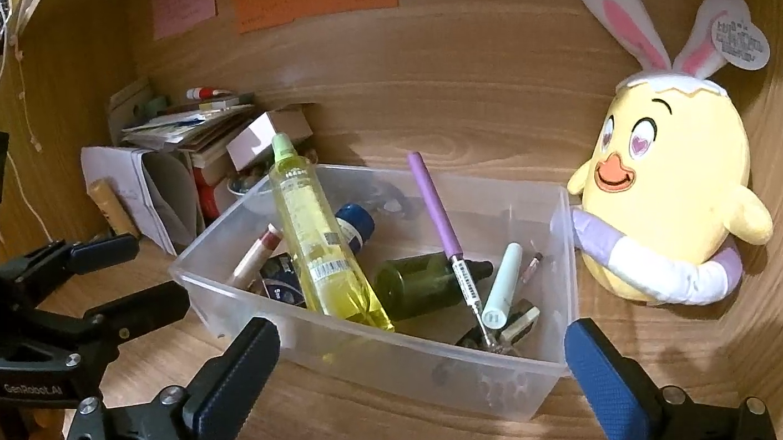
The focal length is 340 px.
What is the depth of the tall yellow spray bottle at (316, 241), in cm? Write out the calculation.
True span ~ 4.1 cm
Opposite edges: (289, 255), (340, 230)
Apparent span = sqrt((340 - 289)**2 + (255 - 230)**2) = 57 px
Distance = focal length * true span / apparent span = 340 * 4.1 / 57 = 24.5 cm
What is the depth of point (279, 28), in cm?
31.4
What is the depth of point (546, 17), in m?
0.252
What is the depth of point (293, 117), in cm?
35.2
